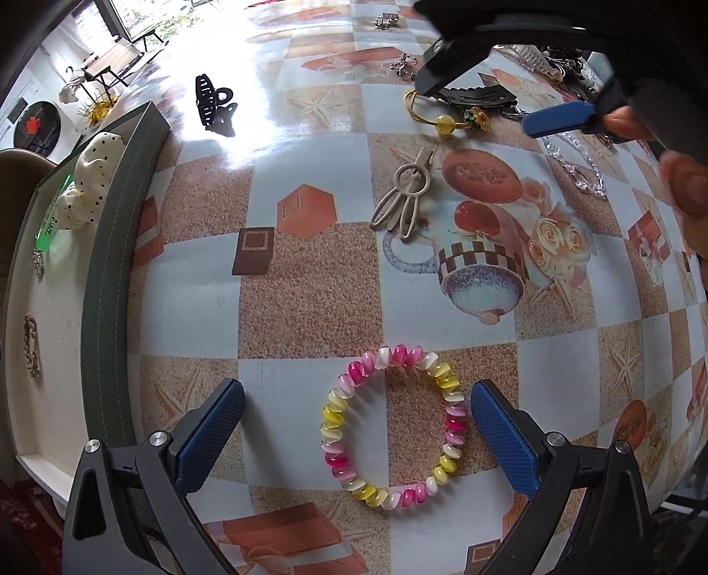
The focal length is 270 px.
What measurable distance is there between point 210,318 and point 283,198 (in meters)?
0.07

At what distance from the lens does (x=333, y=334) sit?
0.12 meters

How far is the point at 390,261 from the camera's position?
0.12 m

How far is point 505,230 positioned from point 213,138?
0.20 meters

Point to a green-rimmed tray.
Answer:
(111, 266)

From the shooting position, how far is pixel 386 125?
145mm

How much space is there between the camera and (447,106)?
5.93 inches

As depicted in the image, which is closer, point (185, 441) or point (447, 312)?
point (185, 441)

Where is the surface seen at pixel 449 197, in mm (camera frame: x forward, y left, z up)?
(132, -49, 56)

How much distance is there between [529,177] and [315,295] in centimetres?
15.3

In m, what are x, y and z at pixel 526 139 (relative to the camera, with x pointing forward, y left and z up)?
(0.147, -0.126, 0.120)

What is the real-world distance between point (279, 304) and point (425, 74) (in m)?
0.14

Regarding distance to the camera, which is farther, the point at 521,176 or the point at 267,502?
the point at 521,176

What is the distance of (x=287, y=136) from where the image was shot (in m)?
0.14

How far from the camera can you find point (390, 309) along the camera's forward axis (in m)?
0.12

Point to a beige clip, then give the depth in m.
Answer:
(407, 195), 0.129 m

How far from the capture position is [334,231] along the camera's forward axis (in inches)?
5.03

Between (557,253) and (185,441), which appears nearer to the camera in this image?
(185,441)

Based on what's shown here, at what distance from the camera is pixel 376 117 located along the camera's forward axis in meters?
0.15

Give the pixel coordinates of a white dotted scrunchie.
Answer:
(89, 177)
